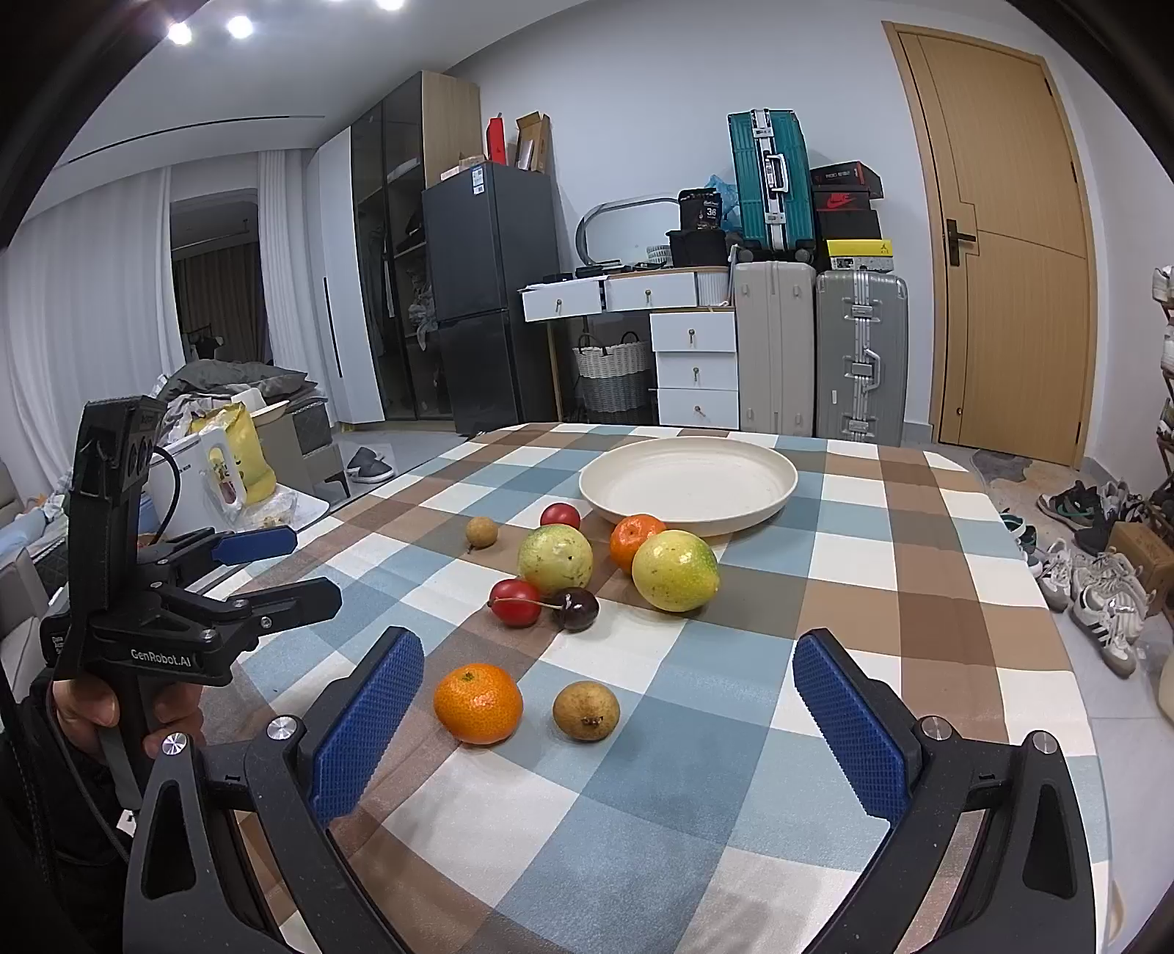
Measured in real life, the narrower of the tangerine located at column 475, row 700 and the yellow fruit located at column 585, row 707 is the yellow fruit.
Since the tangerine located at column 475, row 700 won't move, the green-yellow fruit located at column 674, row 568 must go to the left in the image to meet it.
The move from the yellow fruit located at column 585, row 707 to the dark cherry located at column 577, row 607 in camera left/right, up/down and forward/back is 1 cm left, 3 cm up and 7 cm forward.
